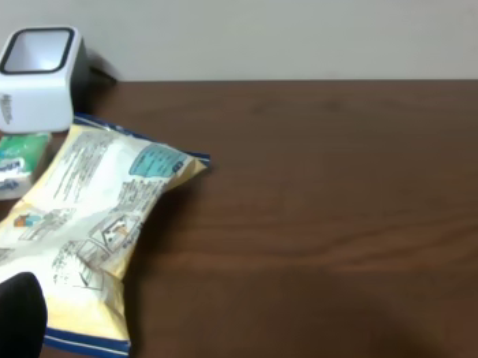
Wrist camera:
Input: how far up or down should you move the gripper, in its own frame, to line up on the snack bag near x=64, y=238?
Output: down by 10.1 cm
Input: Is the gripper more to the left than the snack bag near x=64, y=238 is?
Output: no
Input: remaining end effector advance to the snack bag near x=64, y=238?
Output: 16.3 cm
